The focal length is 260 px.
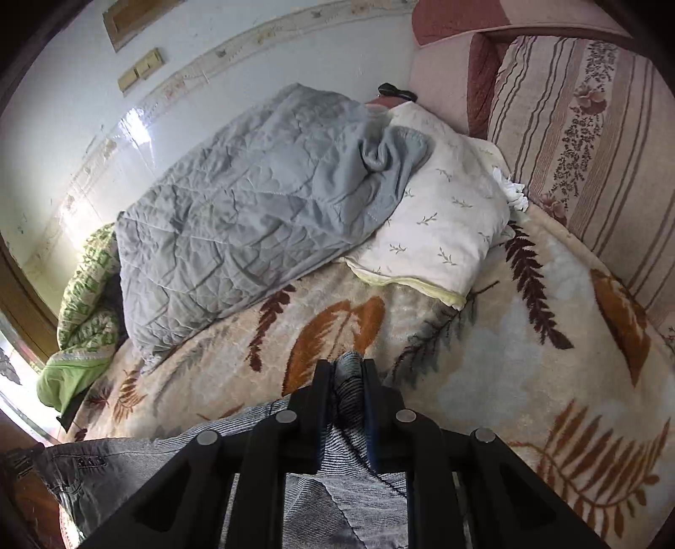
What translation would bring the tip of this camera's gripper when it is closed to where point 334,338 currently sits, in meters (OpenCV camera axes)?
(-0.010, 0.012, 0.181)

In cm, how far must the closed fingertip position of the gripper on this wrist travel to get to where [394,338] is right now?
15.0

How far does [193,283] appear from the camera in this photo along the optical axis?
0.351 meters

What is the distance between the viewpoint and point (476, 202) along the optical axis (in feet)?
0.889

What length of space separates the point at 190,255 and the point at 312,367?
0.255 metres

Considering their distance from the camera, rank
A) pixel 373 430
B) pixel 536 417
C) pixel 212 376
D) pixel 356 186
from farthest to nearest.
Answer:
pixel 212 376, pixel 356 186, pixel 536 417, pixel 373 430

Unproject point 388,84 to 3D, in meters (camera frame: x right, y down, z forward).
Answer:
(0.134, -0.618, 0.552)

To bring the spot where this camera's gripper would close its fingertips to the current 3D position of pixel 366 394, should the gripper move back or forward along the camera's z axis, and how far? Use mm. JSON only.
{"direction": "back", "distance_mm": 36}

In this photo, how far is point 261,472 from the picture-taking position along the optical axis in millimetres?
53

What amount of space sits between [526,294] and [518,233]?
115 mm

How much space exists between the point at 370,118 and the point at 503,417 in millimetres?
407

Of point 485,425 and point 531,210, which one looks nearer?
point 485,425

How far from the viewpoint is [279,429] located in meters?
0.072

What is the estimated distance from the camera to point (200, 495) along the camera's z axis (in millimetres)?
43

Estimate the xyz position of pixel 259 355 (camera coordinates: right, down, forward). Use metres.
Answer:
(-0.113, 0.077, 0.334)

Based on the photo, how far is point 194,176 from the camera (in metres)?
0.391

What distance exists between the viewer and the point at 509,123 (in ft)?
1.006

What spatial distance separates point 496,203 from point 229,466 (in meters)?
0.364

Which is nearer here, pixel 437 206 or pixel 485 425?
pixel 485 425

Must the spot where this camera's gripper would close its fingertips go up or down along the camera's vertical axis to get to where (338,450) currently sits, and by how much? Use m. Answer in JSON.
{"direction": "down", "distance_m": 0.033}

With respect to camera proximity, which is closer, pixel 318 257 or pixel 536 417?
pixel 536 417

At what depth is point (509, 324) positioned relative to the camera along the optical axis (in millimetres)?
222

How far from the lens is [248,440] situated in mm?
65

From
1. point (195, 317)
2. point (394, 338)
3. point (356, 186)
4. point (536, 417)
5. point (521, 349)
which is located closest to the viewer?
point (536, 417)

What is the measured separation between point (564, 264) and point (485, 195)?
135mm

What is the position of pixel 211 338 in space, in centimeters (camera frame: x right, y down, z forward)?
(-21.8, 6.6, 39.3)

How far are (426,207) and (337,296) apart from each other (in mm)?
167
